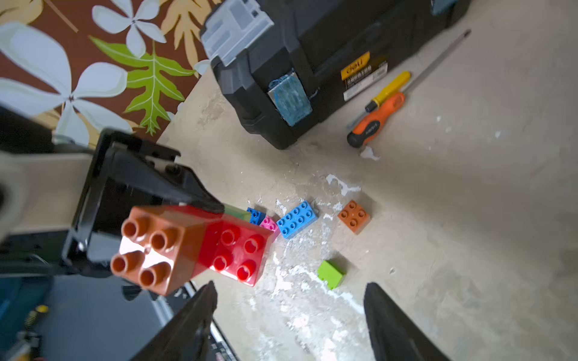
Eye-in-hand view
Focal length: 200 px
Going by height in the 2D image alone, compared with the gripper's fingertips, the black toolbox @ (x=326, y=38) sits higher.
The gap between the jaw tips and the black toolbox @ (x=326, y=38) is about 11.1 in.
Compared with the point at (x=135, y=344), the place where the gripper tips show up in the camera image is higher.
